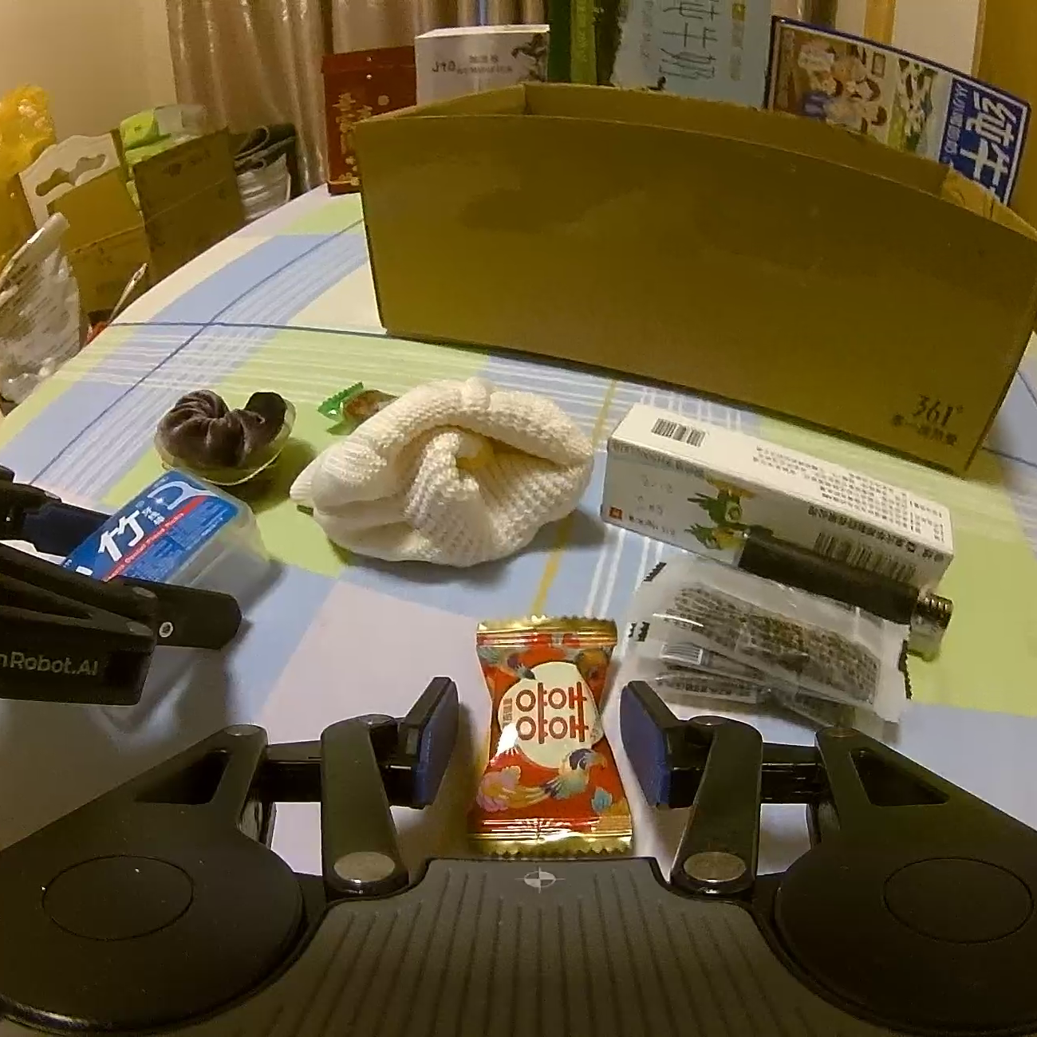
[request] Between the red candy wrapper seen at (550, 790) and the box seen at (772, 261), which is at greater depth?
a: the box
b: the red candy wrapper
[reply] a: the box
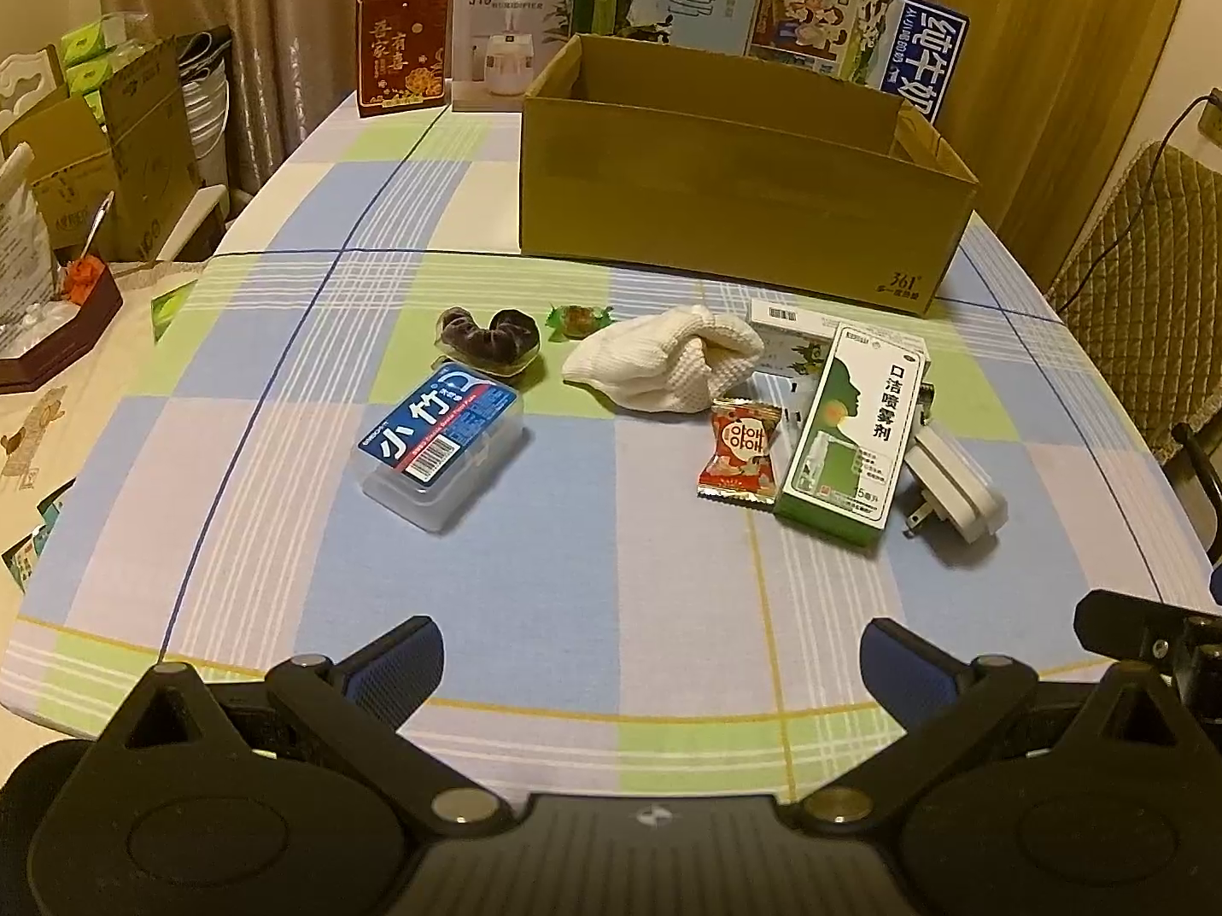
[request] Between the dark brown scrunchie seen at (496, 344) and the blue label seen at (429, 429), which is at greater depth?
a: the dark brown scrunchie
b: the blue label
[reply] a: the dark brown scrunchie
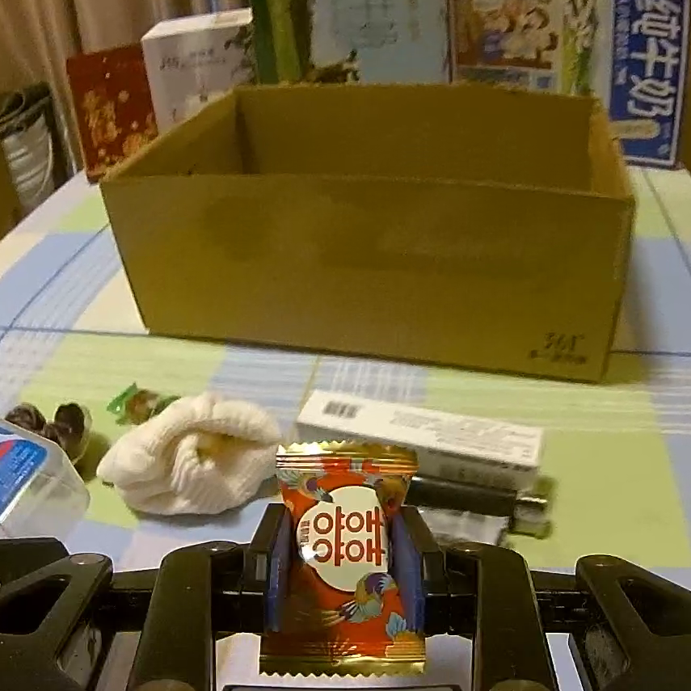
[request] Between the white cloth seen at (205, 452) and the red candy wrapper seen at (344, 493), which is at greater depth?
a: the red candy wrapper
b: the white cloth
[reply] b: the white cloth
